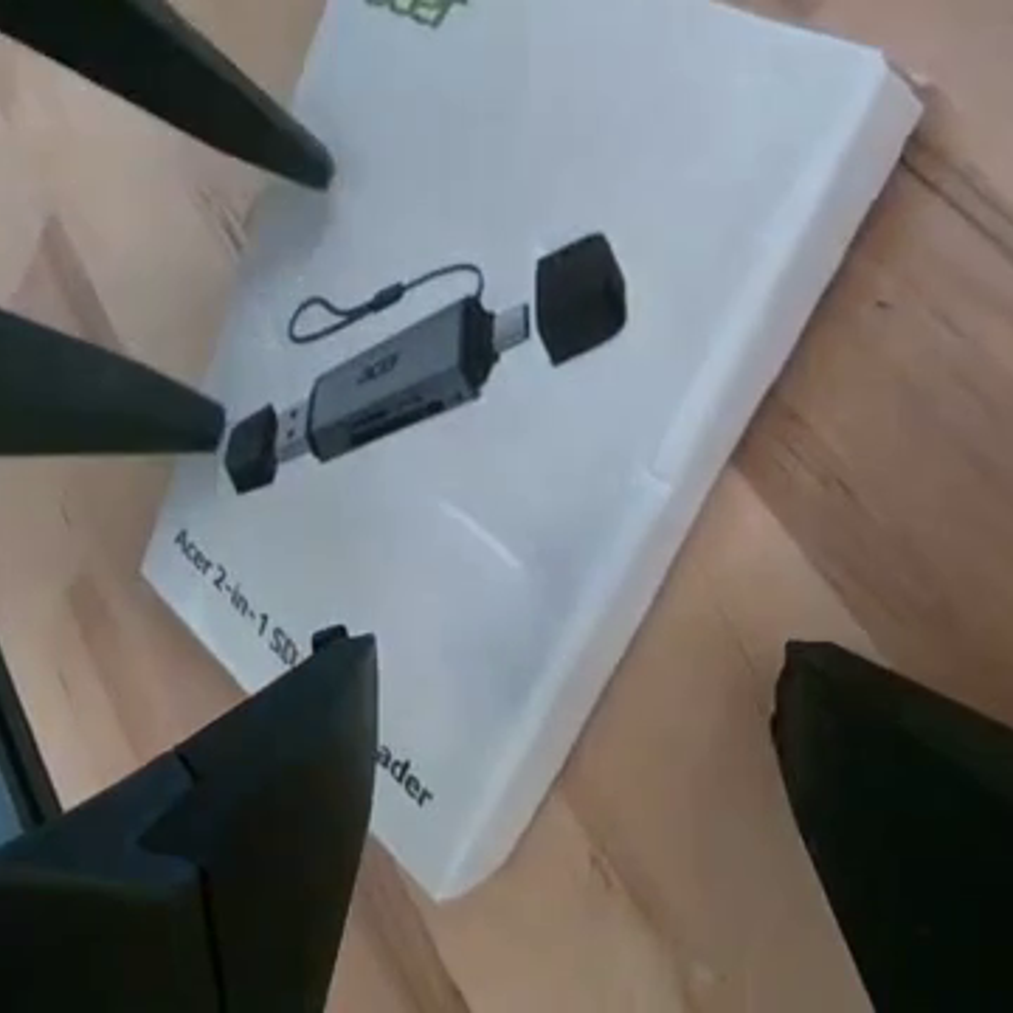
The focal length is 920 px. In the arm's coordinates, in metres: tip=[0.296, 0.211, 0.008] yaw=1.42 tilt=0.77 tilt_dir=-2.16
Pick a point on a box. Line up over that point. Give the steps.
Box: at (541, 395)
Going straight down, the gripper lands at: (645, 651)
Offset right in the picture: about -0.011 m
Offset up in the picture: about 0.033 m
Picture right, in the arm's axes = (cos(yaw), sin(yaw)) = (cos(1.42), sin(1.42)) = (0.150, 0.989)
Picture up, in the arm's axes = (-sin(yaw), cos(yaw)) = (-0.989, 0.150)
Move = offset right * picture right + offset up * picture up = -0.011 * (0.150, 0.989) + 0.033 * (-0.989, 0.150) = (-0.034, -0.006) m
New position = tip + move = (0.296, 0.211) + (-0.034, -0.006) = (0.262, 0.205) m
Distance to move = sqrt((-0.034)^2 + (-0.006)^2) = 0.035 m
Lined up to begin with (within 0.02 m)? 0.035 >= 0.02, so no
